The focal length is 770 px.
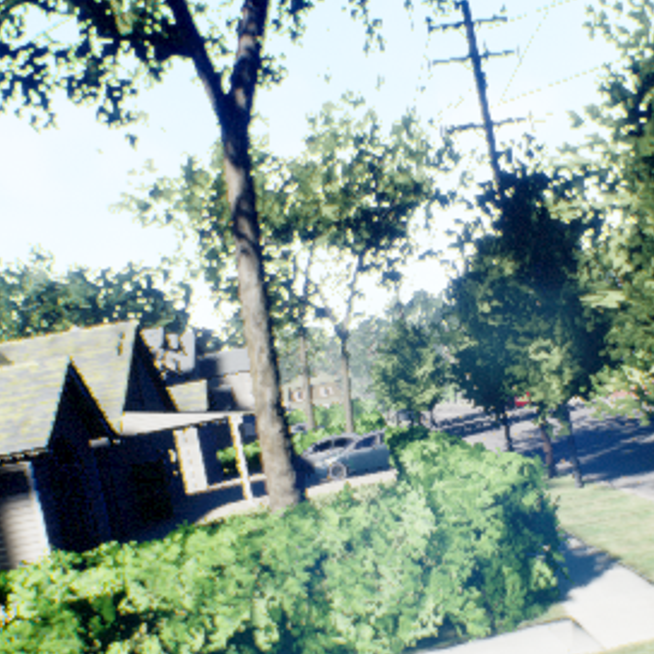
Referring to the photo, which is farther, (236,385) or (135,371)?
(236,385)

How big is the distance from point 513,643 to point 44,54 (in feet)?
40.7

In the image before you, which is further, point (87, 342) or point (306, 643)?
point (87, 342)

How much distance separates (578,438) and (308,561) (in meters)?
21.7

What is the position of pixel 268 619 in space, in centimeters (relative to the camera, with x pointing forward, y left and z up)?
(802, 60, -311)

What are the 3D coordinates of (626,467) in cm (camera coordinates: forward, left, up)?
(1828, -759, -358)

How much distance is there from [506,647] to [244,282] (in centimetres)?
928

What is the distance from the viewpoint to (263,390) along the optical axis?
14.8 meters

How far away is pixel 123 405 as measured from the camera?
28544mm

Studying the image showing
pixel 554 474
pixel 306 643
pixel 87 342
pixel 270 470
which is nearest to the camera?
pixel 306 643

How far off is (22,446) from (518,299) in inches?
438

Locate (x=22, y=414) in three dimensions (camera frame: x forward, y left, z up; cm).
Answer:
(1867, 673, -214)

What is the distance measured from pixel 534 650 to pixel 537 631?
56 cm

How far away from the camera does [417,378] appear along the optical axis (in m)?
40.3

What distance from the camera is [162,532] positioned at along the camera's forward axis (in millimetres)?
25187

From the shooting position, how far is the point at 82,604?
827 centimetres

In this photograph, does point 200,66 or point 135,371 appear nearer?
point 200,66

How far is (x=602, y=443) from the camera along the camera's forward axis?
80.2 ft

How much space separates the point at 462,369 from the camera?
76.4 ft

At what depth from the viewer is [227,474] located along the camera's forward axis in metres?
49.4

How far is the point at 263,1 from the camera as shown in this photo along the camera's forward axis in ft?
51.5

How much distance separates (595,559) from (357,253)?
109 ft

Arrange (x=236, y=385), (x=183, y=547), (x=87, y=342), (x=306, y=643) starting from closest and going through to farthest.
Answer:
1. (x=306, y=643)
2. (x=183, y=547)
3. (x=87, y=342)
4. (x=236, y=385)
